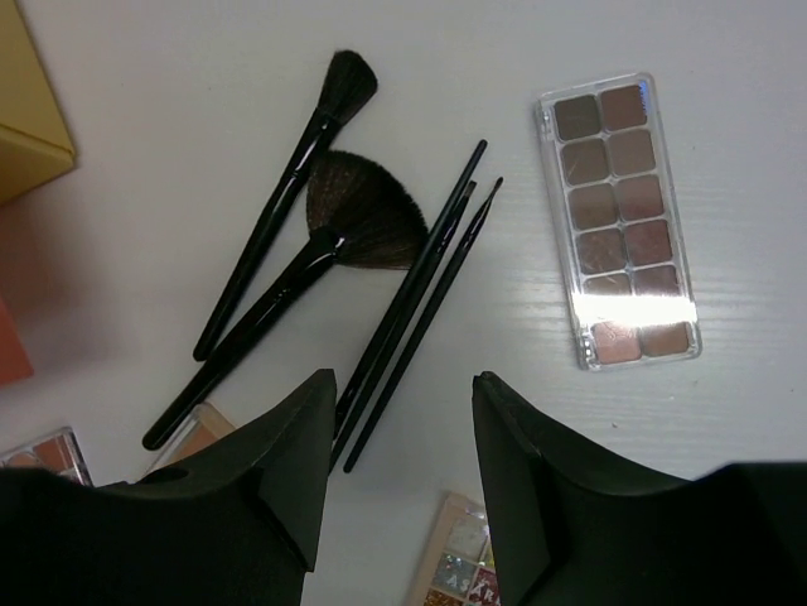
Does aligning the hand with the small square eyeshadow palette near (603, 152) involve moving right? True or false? True
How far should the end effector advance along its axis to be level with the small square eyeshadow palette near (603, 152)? 0.124 m
